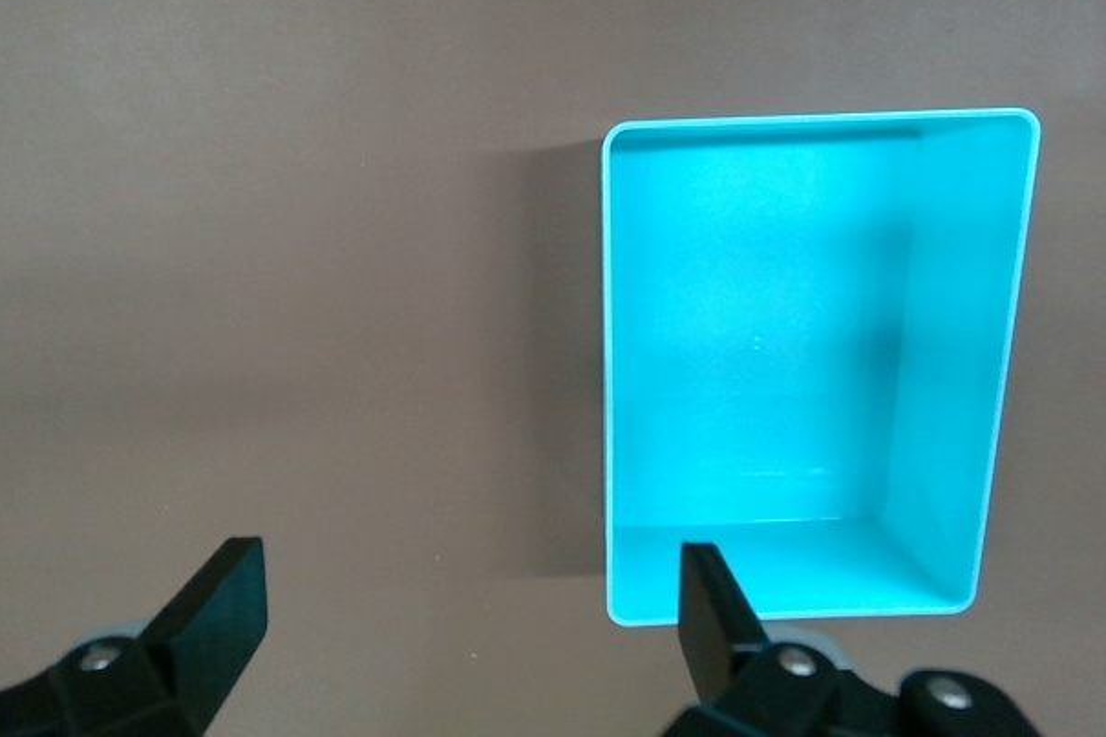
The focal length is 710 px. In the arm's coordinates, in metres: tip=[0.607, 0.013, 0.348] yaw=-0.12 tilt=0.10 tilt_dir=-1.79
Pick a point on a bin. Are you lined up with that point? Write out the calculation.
Bin: at (960, 373)
Where the gripper would land: (509, 278)
Error right in the picture ~ 0.297 m
Error up in the picture ~ -0.056 m
Picture right, in the arm's axes = (cos(yaw), sin(yaw)) = (cos(-0.12), sin(-0.12)) = (0.993, -0.120)
Picture up, in the arm's axes = (-sin(yaw), cos(yaw)) = (0.120, 0.993)
Move = error right * picture right + error up * picture up = 0.297 * (0.993, -0.120) + (-0.056) * (0.120, 0.993) = (0.288, -0.091) m
Target = tip + move = (0.607, 0.013) + (0.288, -0.091) = (0.895, -0.078) m
Distance to move = sqrt(0.288**2 + (-0.091)**2) = 0.302 m
Lined up (within 0.02 m)? 0.302 >= 0.02, so no
